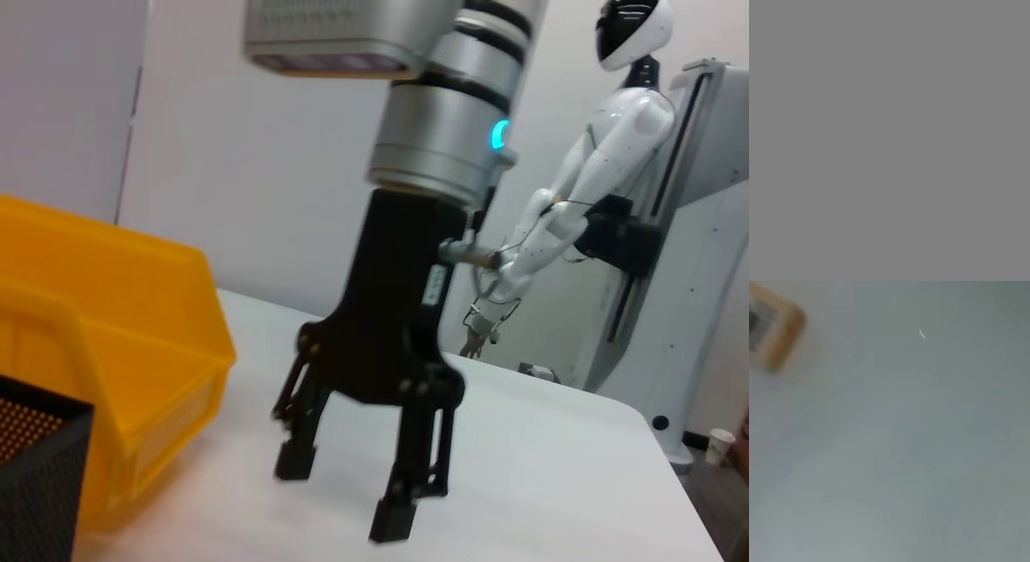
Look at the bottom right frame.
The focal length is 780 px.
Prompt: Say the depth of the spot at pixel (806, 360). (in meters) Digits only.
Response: 0.268

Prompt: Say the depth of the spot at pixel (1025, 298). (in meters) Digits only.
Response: 0.256

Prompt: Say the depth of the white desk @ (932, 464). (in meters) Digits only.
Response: 0.250

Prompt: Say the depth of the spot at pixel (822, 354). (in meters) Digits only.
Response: 0.267

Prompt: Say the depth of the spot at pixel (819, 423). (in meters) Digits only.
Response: 0.262

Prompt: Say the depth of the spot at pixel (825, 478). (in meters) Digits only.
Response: 0.257

